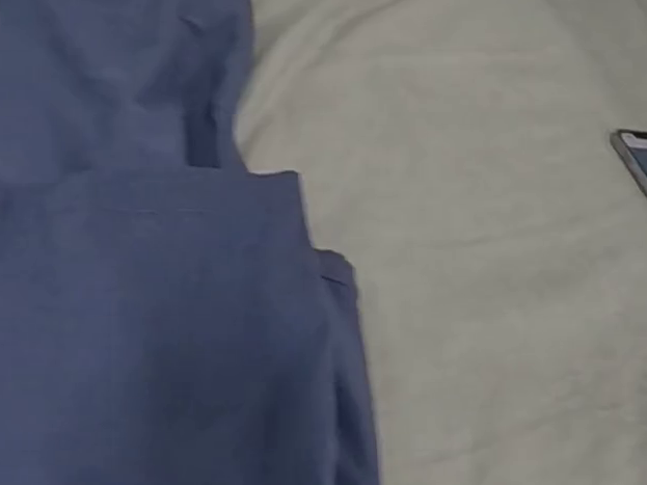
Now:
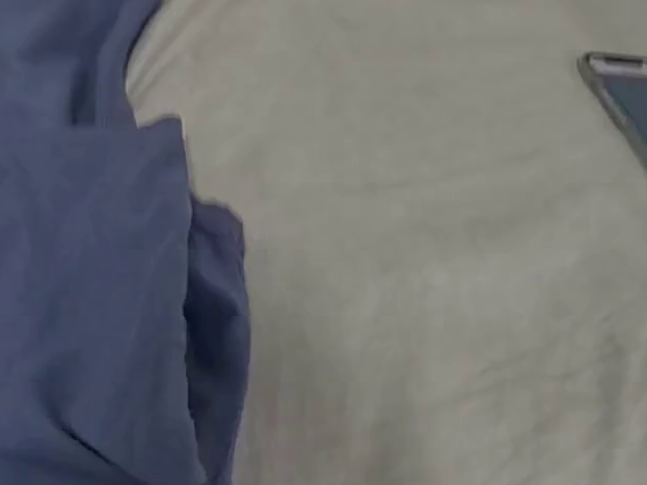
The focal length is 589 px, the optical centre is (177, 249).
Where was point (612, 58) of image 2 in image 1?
[639, 134]
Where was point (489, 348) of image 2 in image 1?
[554, 382]
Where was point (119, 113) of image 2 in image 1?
[235, 162]
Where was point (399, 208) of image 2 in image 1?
[476, 262]
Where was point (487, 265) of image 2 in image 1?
[549, 313]
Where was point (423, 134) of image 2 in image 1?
[490, 197]
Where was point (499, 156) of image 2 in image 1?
[552, 219]
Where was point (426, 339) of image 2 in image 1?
[506, 374]
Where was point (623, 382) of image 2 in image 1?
out of view
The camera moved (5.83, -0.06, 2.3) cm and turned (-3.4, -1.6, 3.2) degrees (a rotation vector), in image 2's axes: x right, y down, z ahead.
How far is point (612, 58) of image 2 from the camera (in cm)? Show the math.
In image 1: (639, 134)
Lens distortion: too large to triangulate
Estimated depth ≈ 28.8 cm
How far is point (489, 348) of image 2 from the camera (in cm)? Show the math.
In image 1: (554, 382)
Lens distortion: too large to triangulate
Estimated depth ≈ 19.0 cm
